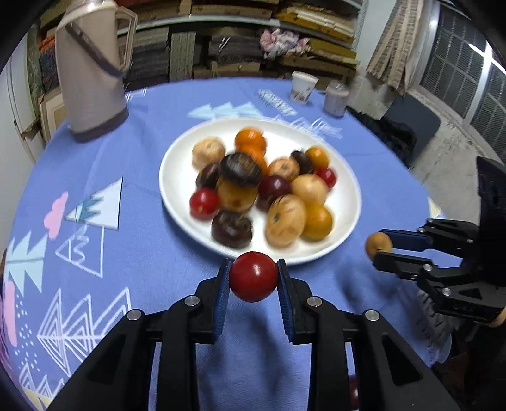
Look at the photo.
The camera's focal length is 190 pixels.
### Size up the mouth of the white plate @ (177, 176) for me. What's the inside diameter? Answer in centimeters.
23.8 cm

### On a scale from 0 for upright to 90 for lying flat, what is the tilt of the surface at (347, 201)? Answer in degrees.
39°

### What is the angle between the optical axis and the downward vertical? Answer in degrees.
39°

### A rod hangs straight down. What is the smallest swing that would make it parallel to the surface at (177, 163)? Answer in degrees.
42°

